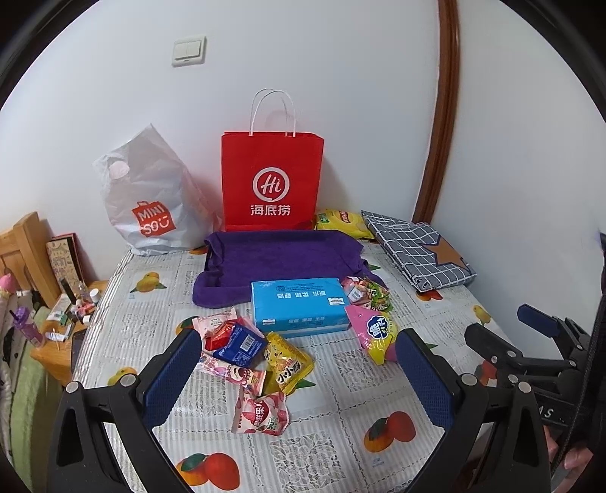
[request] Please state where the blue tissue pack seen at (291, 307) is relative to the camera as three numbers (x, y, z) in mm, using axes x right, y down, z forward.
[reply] (-11, 65, 344)
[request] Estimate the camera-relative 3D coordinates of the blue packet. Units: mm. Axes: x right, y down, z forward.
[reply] (-72, 109, 294)
